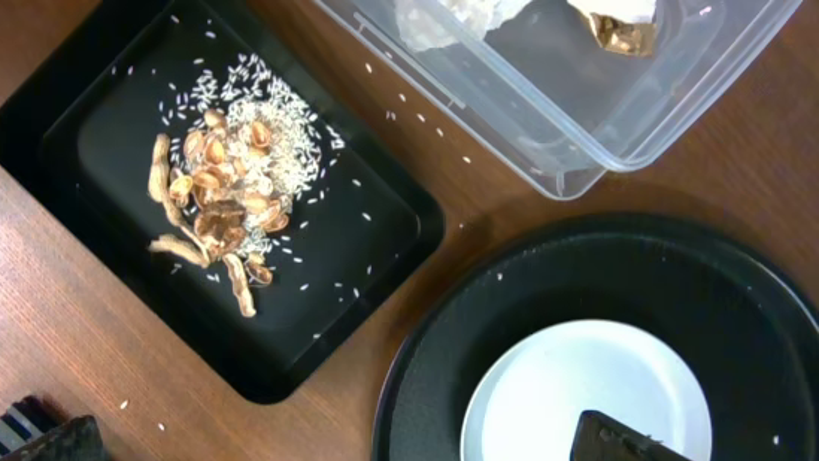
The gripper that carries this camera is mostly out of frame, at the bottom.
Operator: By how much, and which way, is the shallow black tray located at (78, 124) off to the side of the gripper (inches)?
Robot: Left by 7.7 in.
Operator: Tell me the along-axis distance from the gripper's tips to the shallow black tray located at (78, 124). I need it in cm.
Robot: 29.5 cm.
